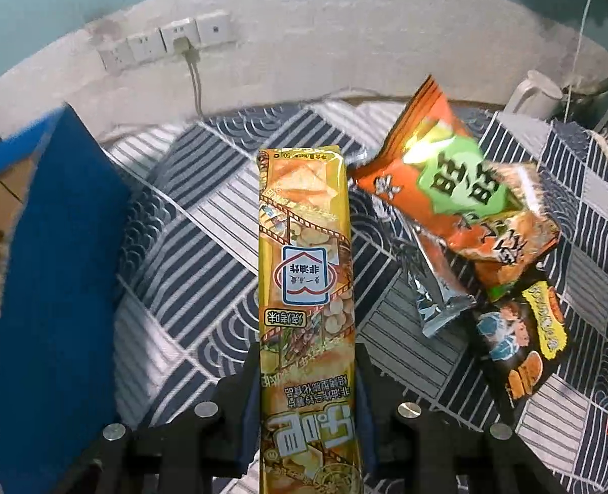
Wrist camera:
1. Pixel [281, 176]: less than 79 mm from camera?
no
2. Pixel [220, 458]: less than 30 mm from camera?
no
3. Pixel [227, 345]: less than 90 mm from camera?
no
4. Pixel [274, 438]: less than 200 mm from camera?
yes
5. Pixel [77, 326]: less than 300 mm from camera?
yes
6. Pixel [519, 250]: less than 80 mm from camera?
no
